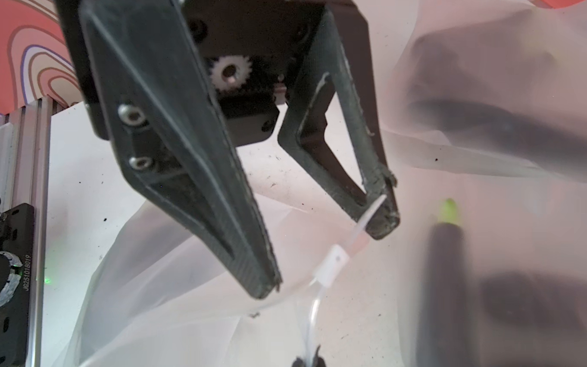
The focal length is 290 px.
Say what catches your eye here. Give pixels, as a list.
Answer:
- white slider (332, 264)

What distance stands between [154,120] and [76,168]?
44.2 cm

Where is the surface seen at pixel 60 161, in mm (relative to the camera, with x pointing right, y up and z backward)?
(-339, 28, -452)

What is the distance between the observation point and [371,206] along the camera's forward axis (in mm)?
115

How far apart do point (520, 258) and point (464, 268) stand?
0.162 feet

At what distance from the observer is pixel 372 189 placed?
0.113 m

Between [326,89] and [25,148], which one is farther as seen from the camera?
[25,148]

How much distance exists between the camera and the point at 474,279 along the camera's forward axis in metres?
0.243

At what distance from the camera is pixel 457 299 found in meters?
0.239

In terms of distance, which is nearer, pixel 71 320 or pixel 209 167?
pixel 209 167

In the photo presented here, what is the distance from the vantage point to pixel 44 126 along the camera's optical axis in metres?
0.498

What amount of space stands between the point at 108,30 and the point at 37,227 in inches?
17.32

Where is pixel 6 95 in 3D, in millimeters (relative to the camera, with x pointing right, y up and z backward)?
(-464, 130, -514)

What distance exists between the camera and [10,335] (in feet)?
1.049

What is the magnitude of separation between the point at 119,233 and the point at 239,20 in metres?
0.337

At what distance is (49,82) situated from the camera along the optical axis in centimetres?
52.4

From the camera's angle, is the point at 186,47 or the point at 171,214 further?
the point at 171,214

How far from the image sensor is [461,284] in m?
0.243
